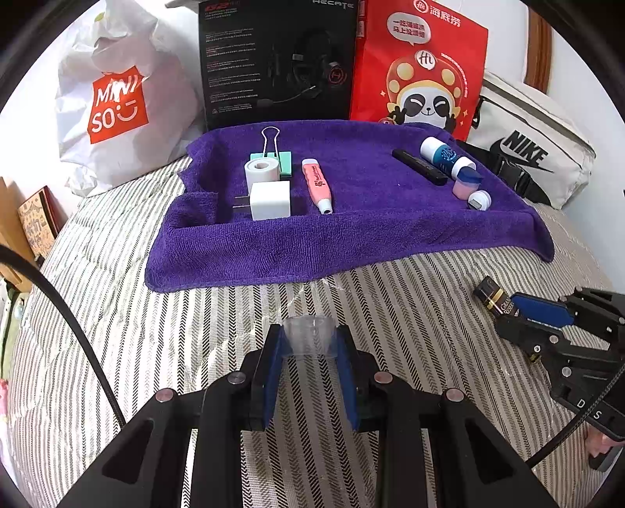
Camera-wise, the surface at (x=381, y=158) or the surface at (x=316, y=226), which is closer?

the surface at (x=316, y=226)

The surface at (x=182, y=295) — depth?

14.2 cm

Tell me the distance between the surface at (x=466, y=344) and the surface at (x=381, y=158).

23.4 cm

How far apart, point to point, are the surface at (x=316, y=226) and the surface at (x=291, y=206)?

7.1 cm

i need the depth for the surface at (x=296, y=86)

25.5 cm

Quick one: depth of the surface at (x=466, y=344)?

12.2 cm

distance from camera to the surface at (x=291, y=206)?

19.3 cm

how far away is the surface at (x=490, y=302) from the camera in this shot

13.2 cm

